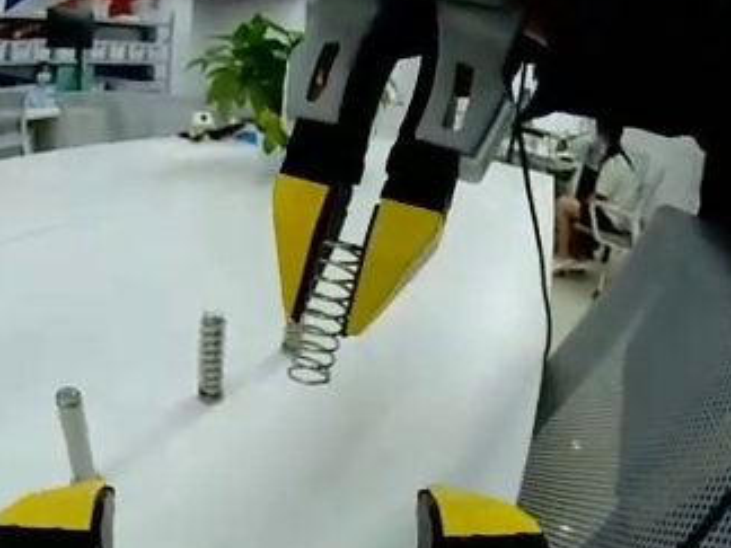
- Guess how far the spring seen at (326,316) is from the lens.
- 158 millimetres or so.
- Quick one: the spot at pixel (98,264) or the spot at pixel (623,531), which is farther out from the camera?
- It's the spot at pixel (98,264).
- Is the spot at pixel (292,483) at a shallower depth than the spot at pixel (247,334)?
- yes
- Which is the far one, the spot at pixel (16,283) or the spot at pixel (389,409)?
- The spot at pixel (16,283) is deeper.
